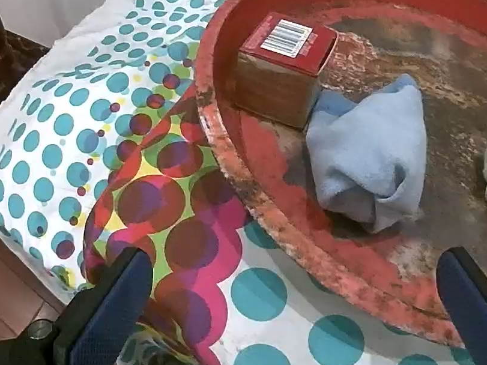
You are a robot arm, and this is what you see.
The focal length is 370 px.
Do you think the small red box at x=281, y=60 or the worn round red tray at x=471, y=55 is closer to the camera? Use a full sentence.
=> Comparing the small red box at x=281, y=60 and the worn round red tray at x=471, y=55, the smaller distance from the camera belongs to the small red box.
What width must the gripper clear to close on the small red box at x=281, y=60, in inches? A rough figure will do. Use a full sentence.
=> The small red box at x=281, y=60 is approximately 2 in in width.
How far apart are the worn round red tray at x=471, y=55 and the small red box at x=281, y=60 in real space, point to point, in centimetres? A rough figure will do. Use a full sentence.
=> The direct distance between the worn round red tray at x=471, y=55 and the small red box at x=281, y=60 works out to 21 cm.
